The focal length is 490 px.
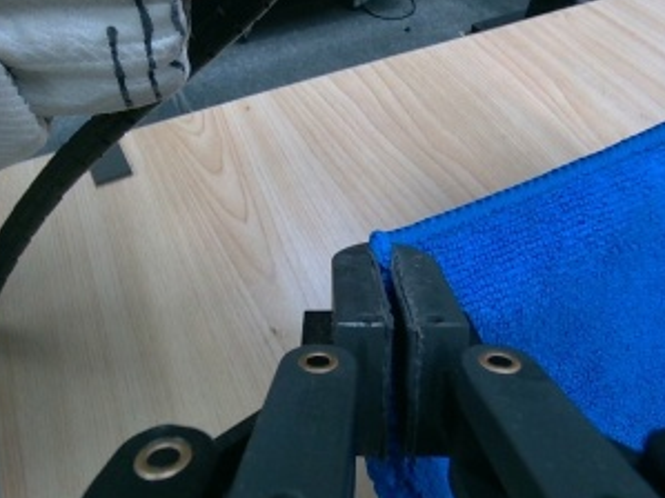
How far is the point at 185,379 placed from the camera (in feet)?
0.669

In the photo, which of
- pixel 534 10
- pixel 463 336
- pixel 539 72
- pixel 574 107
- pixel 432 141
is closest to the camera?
pixel 463 336

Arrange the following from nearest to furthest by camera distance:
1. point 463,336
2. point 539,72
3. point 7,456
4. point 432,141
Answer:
point 463,336, point 7,456, point 432,141, point 539,72

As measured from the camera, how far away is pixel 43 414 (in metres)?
0.194

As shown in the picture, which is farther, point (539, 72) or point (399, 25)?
point (399, 25)

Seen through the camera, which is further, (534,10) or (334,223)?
(534,10)

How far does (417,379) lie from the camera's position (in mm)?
76

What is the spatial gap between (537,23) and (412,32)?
1190mm

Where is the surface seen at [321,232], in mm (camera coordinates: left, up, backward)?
(6, 9, -252)

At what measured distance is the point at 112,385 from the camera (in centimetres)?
20.2

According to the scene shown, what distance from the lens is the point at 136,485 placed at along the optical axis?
0.051 meters

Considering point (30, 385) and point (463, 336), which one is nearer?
point (463, 336)

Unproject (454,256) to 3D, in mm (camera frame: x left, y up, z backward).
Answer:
(-30, -2, -118)

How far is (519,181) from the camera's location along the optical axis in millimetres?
275

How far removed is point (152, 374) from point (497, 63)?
0.304 meters

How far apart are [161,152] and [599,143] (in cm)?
26.6

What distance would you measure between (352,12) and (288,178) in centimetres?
144.1

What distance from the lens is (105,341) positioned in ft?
0.701

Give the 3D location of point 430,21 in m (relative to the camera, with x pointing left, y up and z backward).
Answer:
(-0.305, 0.711, -1.503)

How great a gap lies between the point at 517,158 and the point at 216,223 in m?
0.178

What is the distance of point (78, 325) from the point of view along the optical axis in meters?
0.218

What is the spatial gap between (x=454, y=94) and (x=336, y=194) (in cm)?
12.1

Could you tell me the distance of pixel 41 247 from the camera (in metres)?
0.243
